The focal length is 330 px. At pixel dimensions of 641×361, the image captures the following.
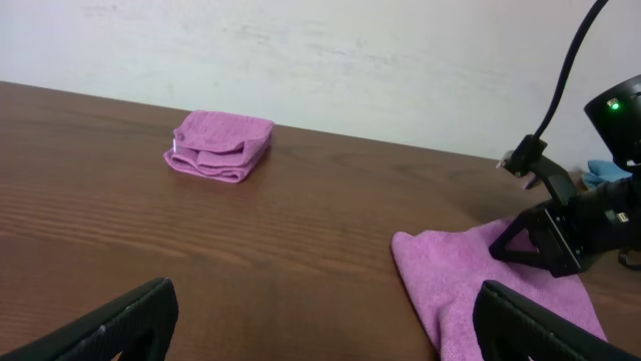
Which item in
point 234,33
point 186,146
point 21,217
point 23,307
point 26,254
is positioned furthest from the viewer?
point 234,33

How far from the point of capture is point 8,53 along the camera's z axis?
56.8 cm

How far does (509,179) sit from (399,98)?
25.1 cm

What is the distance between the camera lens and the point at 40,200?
345 mm

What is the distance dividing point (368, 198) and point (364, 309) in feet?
0.613

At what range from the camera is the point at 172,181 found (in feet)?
1.361

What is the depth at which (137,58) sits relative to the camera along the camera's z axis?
0.580 metres

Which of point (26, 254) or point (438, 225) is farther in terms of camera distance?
point (438, 225)

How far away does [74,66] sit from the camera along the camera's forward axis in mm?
582

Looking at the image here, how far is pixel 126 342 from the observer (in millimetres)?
74

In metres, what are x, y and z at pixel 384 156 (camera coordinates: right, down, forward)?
(0.108, -0.043, 0.579)

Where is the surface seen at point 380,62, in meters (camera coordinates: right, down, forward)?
(0.103, -0.214, 0.586)

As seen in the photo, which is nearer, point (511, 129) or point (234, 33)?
point (234, 33)

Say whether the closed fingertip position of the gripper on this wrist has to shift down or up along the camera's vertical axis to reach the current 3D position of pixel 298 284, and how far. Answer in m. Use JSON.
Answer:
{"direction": "down", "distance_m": 0.065}

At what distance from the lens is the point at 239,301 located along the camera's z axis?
284 millimetres

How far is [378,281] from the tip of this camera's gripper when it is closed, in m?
0.251

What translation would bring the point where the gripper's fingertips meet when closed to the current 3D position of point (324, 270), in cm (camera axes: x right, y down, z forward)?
(0.2, 5.7, 23.6)

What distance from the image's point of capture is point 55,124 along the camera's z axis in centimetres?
48.3

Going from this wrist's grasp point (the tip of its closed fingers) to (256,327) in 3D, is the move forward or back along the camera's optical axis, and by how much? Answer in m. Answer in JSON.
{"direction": "forward", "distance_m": 0.171}

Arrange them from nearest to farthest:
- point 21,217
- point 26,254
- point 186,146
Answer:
point 26,254, point 21,217, point 186,146

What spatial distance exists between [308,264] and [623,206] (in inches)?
10.88

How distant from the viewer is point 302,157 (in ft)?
1.720

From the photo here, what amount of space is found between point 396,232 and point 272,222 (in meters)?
0.152

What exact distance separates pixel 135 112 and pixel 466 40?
592mm

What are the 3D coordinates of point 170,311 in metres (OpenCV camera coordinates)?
(-0.044, 0.038, 0.094)

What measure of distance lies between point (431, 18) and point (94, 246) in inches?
22.84

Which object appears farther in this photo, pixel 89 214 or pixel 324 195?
pixel 324 195
